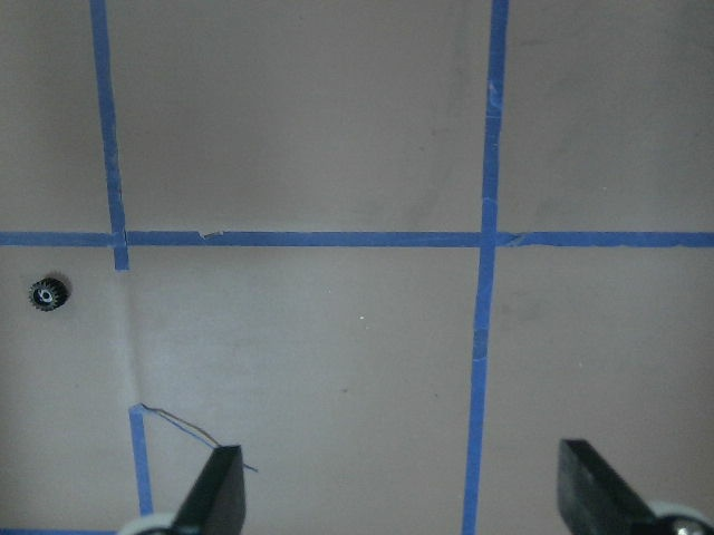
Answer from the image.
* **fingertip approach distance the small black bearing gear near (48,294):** 19.8 cm
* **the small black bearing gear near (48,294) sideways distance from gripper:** 22.7 cm to the left
